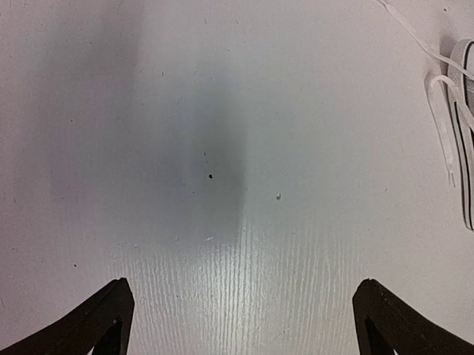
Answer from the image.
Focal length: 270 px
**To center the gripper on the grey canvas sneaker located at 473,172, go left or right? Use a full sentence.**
Aligning the TCP with the grey canvas sneaker located at 473,172 requires a shift to the right.

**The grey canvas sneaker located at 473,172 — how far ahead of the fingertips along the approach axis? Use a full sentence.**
Measured along the approach axis, the fingertips are short of the grey canvas sneaker located at 473,172 by 0.168 metres.

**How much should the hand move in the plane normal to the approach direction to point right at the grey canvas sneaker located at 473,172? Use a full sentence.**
The in-plane displacement from the gripper axis to the grey canvas sneaker located at 473,172 amounts to 0.292 metres to the right and 0.040 metres down.

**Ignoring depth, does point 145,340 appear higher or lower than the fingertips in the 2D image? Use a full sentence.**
In the 2D image, point 145,340 appears lower than the fingertips.

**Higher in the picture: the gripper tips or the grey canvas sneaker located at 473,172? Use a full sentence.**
The grey canvas sneaker located at 473,172 is higher in the picture.

